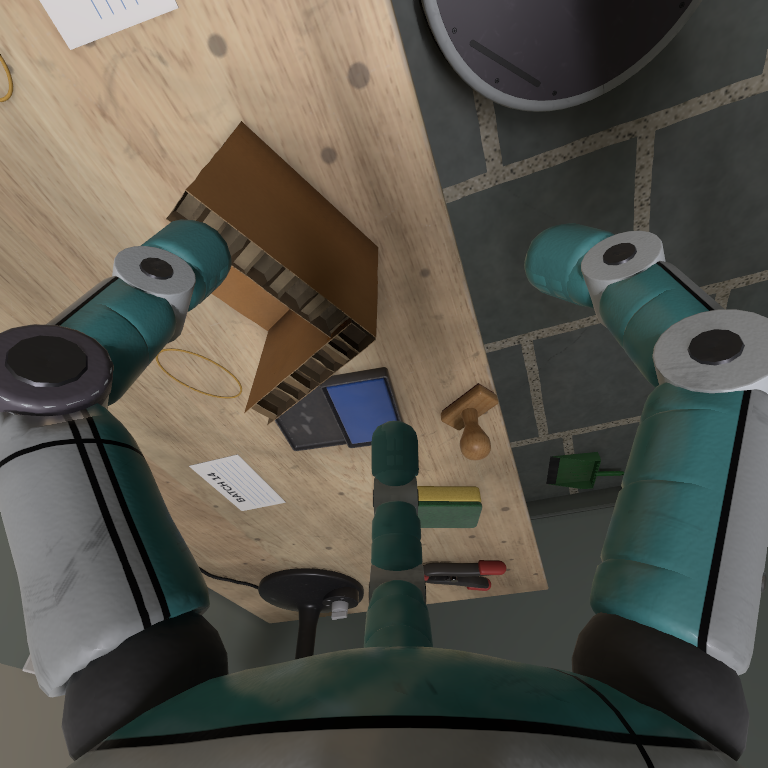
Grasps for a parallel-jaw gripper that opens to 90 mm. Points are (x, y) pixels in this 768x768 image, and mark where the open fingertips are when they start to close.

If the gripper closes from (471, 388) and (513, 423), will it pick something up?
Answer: No

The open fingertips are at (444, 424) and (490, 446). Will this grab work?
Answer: Yes

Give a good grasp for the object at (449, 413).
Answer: [[454, 449], [496, 413]]

